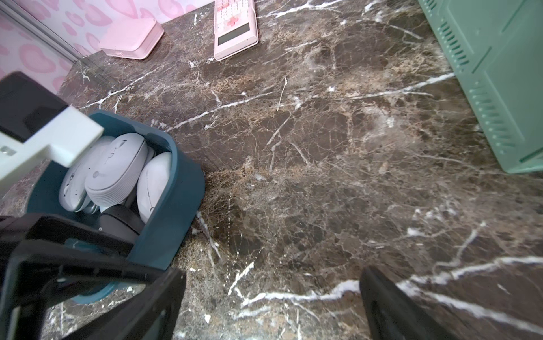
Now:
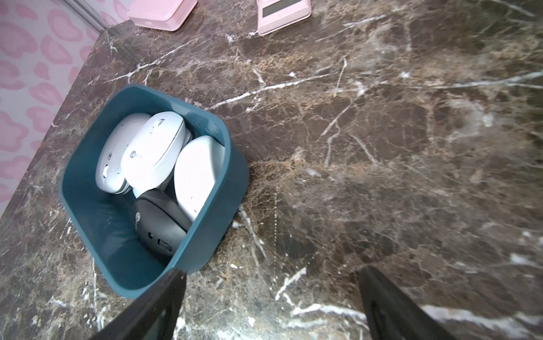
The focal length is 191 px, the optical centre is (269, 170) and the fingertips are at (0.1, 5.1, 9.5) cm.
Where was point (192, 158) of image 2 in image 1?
[152, 173]
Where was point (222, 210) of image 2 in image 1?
[175, 218]
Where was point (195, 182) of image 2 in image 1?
[154, 195]
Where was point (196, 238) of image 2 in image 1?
[150, 244]
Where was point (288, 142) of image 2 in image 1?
[240, 152]
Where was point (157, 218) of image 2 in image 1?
[119, 231]
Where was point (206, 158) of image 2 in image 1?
[164, 172]
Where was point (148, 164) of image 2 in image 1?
[110, 182]
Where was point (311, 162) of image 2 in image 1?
[258, 168]
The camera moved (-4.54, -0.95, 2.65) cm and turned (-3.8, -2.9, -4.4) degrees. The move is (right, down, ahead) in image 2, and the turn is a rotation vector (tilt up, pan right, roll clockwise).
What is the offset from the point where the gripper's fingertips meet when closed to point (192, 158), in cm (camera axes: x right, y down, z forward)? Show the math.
Match in image 1: (152, 173)
Lens distortion: small
Without the rotation = (152, 173) rotated by (3.8, 2.9, 4.4) degrees = (165, 152)
Disparity in x = 165 - 192 = -27 px
Pixels from centre = 165 - 269 = -104 px
Depth = (focal length * move right - pixels from centre * move ahead) / disparity = (191 * (-4.54) - (-104) * 2.65) / (-27) = (-867.14 - (-275.6)) / (-27) = -591.54 / (-27) = 21.9 cm
Right of the camera = (x - centre x) * depth / focal length = (192 - 269) * 21.9 / 191 = -8.8 cm
Down from the camera = (y - centre y) * depth / focal length = (158 - 170) * 21.9 / 191 = -1.4 cm
From the fingertips = (right, down, depth) - fingertips = (-8.8, -1.4, 21.9) - (0.1, 5.1, 9.5) = (-8.9, -6.5, 12.4) cm
Is that point where the fingertips would close? no
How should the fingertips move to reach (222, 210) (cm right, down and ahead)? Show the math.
Match in image 1: (175, 218)
Lens distortion: small
Without the rotation = (175, 218) rotated by (3.8, 2.9, 4.4) degrees = (185, 197)
Disparity in x = 185 - 222 = -37 px
Pixels from centre = 185 - 269 = -84 px
Depth = (focal length * move right - pixels from centre * move ahead) / disparity = (191 * (-4.54) - (-84) * 2.65) / (-37) = (-867.14 - (-222.6)) / (-37) = -644.54 / (-37) = 17.4 cm
Right of the camera ~ -4.3 cm
Down from the camera ~ 3.4 cm
From the fingertips = (right, down, depth) - fingertips = (-4.3, 3.4, 17.4) - (0.1, 5.1, 9.5) = (-4.4, -1.7, 7.9) cm
Is that point where the fingertips would close? no
